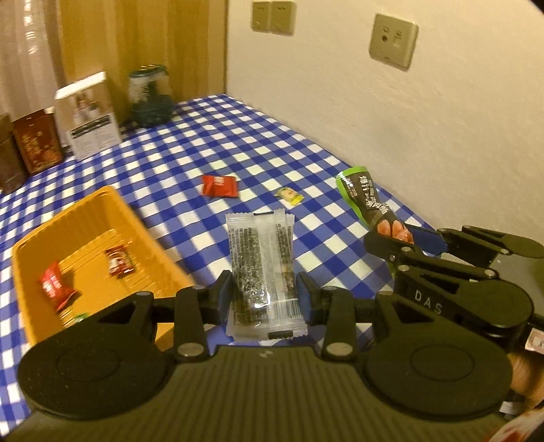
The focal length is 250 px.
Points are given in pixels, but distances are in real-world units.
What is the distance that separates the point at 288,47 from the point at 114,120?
0.467 metres

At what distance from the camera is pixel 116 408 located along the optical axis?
0.114ft

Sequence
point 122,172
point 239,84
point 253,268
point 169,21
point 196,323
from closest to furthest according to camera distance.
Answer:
point 196,323 < point 253,268 < point 122,172 < point 169,21 < point 239,84

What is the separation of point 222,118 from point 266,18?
310 mm

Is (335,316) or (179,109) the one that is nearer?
(335,316)

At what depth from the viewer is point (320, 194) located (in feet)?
1.503

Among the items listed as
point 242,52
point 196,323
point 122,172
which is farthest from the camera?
point 242,52

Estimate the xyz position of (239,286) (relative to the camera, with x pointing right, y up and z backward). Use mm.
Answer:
(-15, -43, -147)

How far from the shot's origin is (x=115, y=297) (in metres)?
0.289

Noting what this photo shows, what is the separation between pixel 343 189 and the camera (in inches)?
8.05

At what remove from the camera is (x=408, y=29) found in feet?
0.929

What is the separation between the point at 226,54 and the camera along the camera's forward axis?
0.728 m

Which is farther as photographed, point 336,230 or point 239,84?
point 239,84

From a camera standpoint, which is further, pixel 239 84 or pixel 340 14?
pixel 239 84

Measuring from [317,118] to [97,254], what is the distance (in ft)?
1.756

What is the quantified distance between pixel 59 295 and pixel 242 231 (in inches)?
12.00

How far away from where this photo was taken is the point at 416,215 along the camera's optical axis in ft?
1.416

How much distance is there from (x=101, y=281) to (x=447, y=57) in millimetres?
627

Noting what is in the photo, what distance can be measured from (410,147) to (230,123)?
0.457 metres

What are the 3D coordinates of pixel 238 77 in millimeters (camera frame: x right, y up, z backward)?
(-83, 443, -731)

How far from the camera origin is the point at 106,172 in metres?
0.484

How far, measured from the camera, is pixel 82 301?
0.905 ft

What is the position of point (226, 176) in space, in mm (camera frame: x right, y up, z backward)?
(-67, 67, -444)
